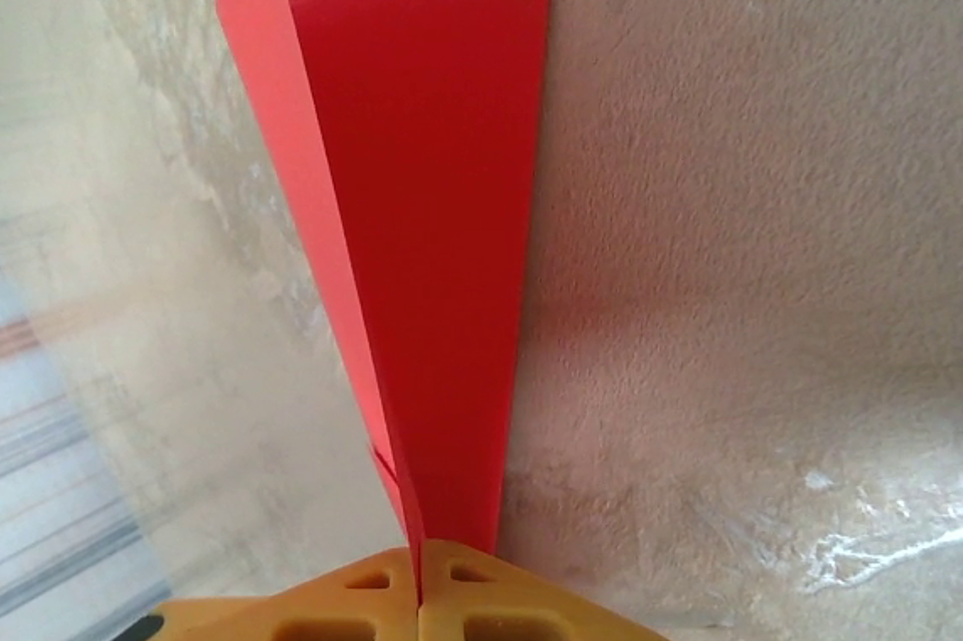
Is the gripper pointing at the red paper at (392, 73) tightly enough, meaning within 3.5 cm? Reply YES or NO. NO.
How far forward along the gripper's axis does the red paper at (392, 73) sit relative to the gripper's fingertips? 5.0 cm forward.
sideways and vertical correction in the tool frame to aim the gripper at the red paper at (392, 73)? 0.6 cm left; 6.2 cm up.
